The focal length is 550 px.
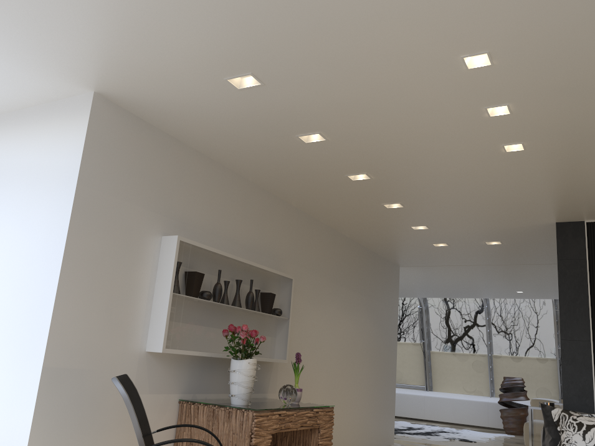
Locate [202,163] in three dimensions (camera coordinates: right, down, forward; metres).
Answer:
(-0.87, -0.54, 5.03)

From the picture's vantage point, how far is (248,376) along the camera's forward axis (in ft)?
14.7

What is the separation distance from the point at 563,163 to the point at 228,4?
10.4 feet

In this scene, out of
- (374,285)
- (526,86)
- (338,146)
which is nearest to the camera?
(526,86)

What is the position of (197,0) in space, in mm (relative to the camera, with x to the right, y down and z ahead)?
(-523, -1162, 2883)

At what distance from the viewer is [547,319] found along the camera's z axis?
42.6ft

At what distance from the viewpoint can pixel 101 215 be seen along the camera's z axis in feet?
13.1

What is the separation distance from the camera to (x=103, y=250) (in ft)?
13.1

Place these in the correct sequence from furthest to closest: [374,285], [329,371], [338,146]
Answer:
[374,285] → [329,371] → [338,146]

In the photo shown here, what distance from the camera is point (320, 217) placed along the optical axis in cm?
688

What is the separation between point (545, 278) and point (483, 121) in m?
6.55

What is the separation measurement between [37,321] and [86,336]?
34 centimetres

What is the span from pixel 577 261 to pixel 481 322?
8.06m

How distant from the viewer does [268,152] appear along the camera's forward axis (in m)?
4.88

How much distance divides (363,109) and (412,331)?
11545mm

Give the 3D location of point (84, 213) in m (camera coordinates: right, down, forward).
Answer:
(-1.49, -0.06, 3.86)

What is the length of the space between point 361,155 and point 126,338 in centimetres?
242

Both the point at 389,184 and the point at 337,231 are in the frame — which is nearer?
the point at 389,184

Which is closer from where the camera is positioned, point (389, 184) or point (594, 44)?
point (594, 44)

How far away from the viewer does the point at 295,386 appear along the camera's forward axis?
17.4ft

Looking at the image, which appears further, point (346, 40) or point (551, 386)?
point (551, 386)

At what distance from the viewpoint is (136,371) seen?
4.20 meters

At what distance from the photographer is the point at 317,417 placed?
5.07 metres
